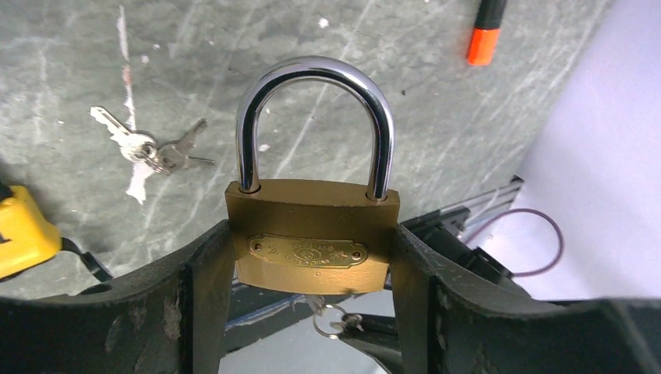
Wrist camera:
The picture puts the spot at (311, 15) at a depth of 21.3 cm.
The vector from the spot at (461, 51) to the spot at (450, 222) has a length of 27.9 cm.
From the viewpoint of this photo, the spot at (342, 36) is 23.5 cm away.
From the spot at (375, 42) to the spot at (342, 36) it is 3.3 cm.
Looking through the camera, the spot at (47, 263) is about 20.2 cm away.
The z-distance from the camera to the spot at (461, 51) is 32.2 cm.
